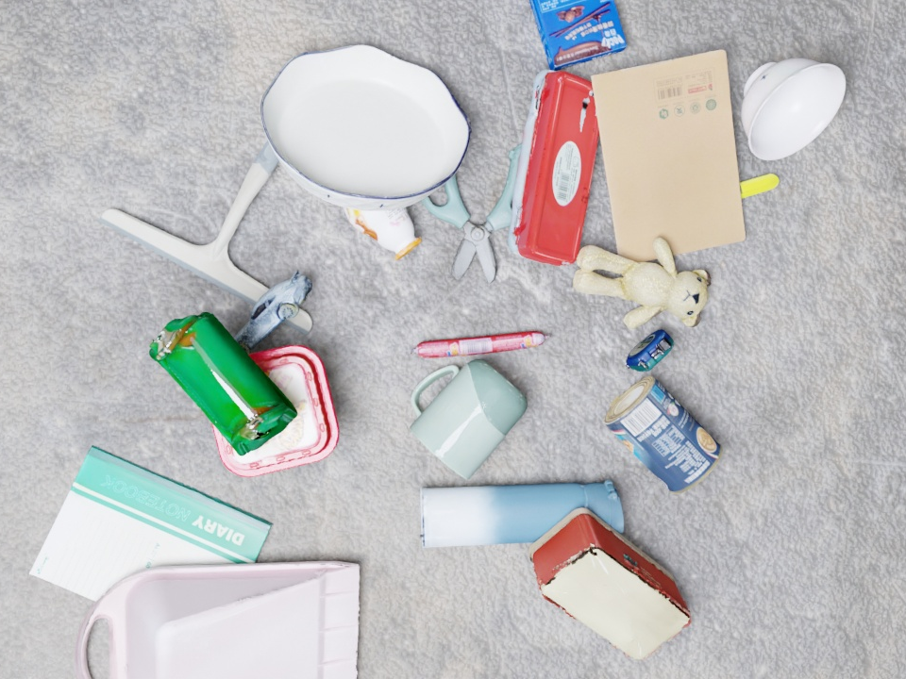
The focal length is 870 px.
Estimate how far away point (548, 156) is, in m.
0.899
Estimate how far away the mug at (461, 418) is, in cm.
92.0
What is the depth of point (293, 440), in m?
0.816
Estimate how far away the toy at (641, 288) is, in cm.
93.4
